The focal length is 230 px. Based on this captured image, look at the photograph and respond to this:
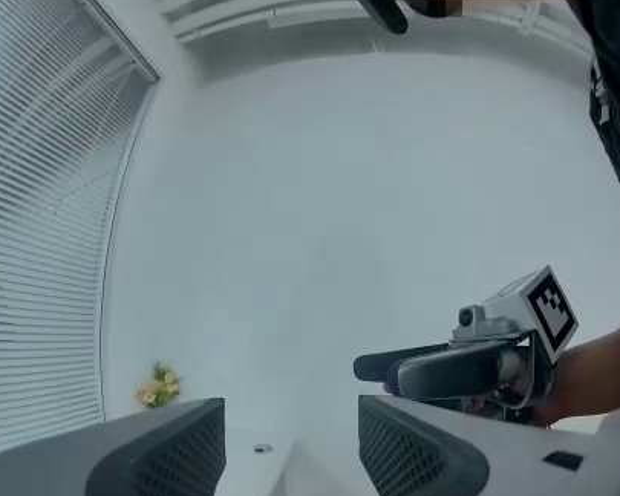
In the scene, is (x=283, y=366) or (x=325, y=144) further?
(x=325, y=144)

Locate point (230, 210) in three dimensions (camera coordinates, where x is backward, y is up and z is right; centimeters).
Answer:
(-99.3, 17.2, -34.8)

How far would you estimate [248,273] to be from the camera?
903 millimetres

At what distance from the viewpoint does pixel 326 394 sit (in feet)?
2.409

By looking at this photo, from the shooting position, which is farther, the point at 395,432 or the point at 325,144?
the point at 325,144

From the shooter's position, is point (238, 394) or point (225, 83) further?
point (225, 83)

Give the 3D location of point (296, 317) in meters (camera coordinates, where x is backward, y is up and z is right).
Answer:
(-0.831, -0.260, -0.051)

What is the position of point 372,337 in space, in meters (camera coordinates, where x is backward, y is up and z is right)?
(-0.775, -0.318, 0.230)

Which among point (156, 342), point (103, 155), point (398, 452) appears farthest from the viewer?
point (156, 342)

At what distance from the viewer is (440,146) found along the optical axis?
959 mm

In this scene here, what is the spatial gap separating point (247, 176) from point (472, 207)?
0.978 m

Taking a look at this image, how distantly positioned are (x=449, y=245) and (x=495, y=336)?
78.4cm

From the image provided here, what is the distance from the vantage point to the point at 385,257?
2.796 feet

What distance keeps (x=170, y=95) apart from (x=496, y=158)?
1.673 m

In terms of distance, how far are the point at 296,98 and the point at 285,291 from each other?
994 millimetres

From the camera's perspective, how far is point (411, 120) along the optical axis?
1017 mm

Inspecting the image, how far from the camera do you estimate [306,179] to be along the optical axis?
0.986 m

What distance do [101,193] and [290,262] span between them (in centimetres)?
79.2

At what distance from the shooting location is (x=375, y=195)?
3.043ft

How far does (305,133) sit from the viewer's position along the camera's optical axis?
106.0cm

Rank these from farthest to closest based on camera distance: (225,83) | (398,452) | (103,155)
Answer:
(225,83)
(103,155)
(398,452)

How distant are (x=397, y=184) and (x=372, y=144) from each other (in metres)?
0.224

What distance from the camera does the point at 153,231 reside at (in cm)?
93.3
